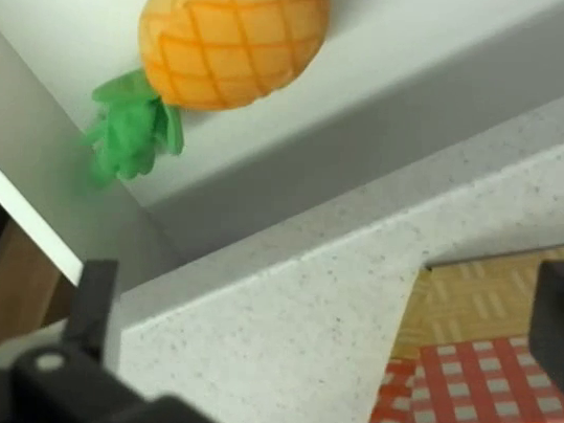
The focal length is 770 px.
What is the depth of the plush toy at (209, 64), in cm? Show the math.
Actual span ≈ 6.1 cm
Edge pixels: (142, 14), (255, 98)
Span in pixels = √((255 − 142)² + (98 − 14)²) = 141 px
Distance from the camera = focal length × actual span / span in pixels = 770 × 6.1 / 141 = 33.3 cm
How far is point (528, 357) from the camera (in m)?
0.224
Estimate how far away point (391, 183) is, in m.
0.302
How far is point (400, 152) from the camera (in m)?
0.446
